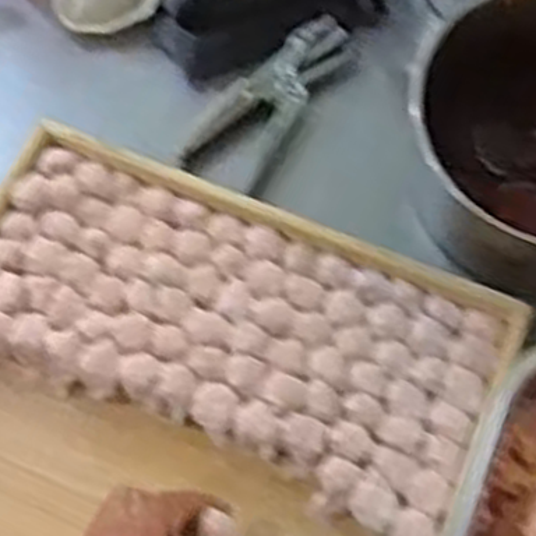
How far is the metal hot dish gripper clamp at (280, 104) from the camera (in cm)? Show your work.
Edge pixels: (348, 31), (243, 191)
Physical size ≈ 14.0 cm
Size in the image = √((348 − 243)² + (191 − 31)²) = 191 px
Focal length ≈ 1070 px
Depth = focal length × physical size / size in the image = 1070 × 14.0 / 191 = 78.4 cm
